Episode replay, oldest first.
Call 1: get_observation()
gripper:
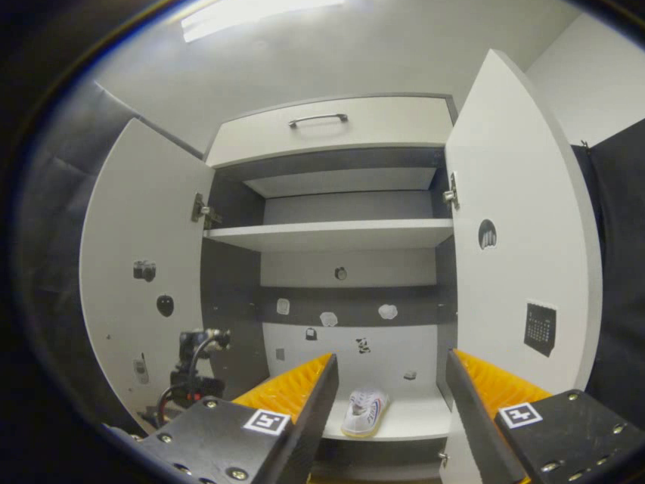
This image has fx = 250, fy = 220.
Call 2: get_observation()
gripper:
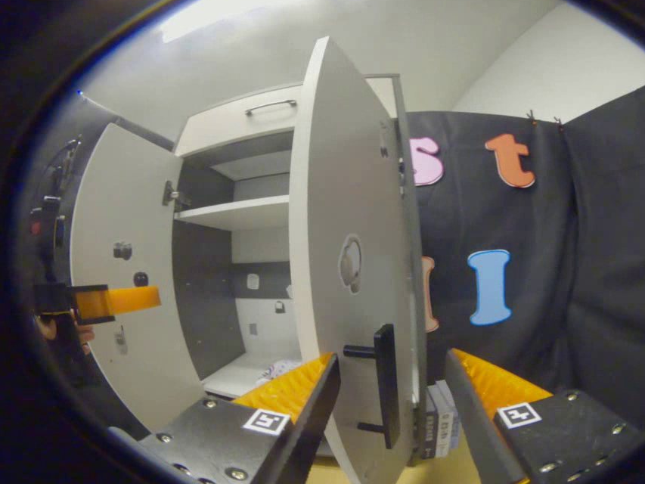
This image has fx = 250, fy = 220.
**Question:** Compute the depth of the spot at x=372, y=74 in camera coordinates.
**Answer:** 0.468 m

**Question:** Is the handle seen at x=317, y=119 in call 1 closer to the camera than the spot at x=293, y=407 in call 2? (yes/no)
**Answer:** no

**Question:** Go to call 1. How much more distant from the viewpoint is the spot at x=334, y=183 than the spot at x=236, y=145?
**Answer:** 0.141 m

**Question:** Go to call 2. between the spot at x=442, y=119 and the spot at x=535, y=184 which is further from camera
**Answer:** the spot at x=442, y=119

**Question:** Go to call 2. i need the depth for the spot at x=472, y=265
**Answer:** 0.750 m

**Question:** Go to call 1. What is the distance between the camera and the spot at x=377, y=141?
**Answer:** 0.423 m

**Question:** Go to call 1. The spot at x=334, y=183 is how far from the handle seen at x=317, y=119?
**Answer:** 0.223 m

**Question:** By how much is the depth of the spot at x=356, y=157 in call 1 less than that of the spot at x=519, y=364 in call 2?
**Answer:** 0.130 m

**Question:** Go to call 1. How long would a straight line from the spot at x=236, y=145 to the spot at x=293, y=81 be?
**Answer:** 1.194 m

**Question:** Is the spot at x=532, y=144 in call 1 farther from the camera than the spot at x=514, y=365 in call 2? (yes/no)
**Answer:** no

